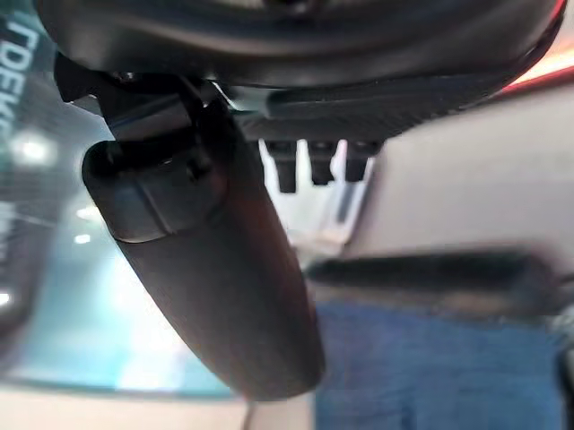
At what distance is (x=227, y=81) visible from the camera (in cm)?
5.4

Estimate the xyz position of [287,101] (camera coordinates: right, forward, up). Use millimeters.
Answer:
(0, 61, 28)

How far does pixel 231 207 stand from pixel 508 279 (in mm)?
105

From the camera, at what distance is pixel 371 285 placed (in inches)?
6.35

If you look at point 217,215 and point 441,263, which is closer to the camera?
point 217,215

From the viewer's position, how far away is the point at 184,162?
57 mm

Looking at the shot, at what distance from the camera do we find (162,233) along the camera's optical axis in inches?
2.49

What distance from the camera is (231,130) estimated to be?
0.064m

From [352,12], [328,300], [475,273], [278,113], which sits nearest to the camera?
[352,12]

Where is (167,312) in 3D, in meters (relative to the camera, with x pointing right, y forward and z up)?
(-0.035, 0.080, -0.026)

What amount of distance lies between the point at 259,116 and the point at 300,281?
0.175 feet

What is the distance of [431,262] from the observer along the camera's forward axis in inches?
5.26

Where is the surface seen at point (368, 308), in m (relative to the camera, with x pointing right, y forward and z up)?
(0.089, 0.294, -0.092)

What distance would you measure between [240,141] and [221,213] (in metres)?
0.018

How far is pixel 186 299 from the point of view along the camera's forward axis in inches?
2.95

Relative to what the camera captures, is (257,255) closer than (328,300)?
Yes

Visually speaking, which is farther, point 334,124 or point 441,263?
point 441,263

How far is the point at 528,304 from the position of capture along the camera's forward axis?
10.1cm

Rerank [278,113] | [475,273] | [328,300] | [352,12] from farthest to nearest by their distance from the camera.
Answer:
1. [328,300]
2. [475,273]
3. [278,113]
4. [352,12]

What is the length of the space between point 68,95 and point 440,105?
0.081 metres

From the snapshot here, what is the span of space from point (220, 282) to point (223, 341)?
0.082ft

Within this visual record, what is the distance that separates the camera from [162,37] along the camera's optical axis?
1.76 inches
